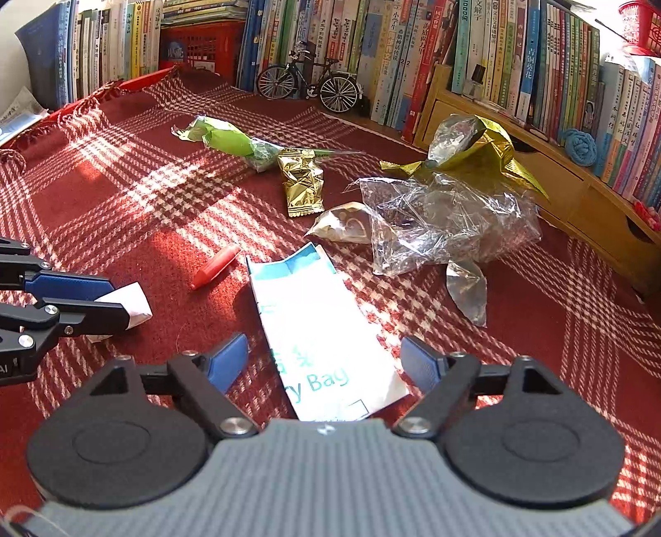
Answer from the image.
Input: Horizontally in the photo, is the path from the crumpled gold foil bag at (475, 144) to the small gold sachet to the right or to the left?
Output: Left.
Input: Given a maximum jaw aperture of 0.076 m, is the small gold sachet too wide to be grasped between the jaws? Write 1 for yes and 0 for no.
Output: 0
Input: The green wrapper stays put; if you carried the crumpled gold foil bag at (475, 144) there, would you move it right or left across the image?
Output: Left.
